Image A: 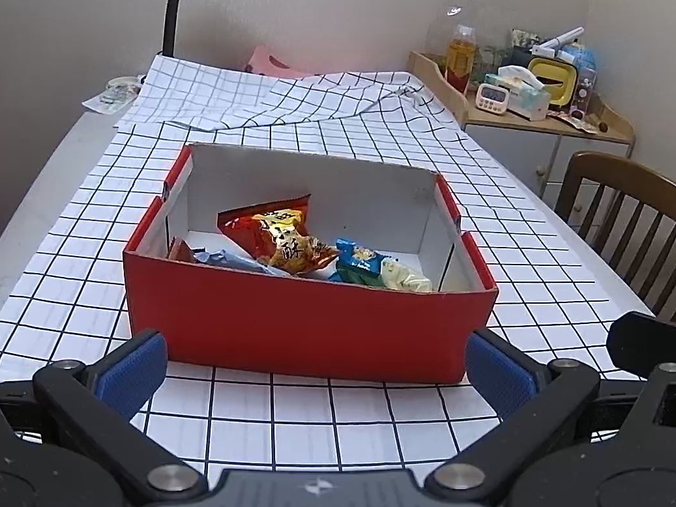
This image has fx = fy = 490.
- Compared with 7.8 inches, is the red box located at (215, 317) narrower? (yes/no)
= No
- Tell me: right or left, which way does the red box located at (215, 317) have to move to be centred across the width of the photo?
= right
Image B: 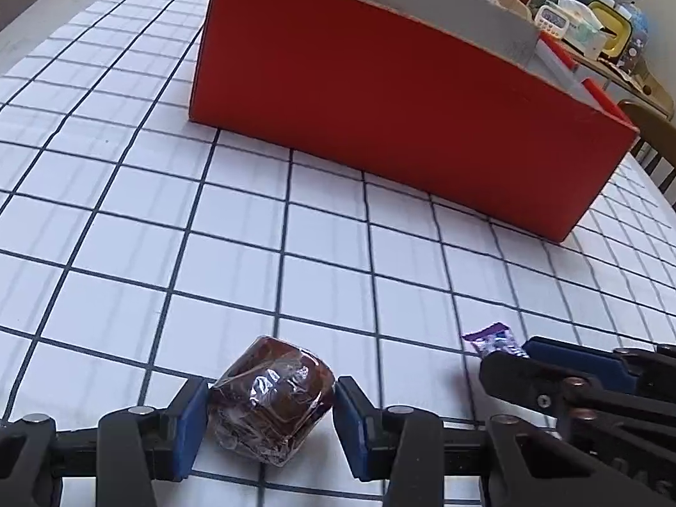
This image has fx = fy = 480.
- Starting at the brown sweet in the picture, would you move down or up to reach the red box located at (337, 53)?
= up
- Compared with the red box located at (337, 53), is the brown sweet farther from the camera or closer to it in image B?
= closer
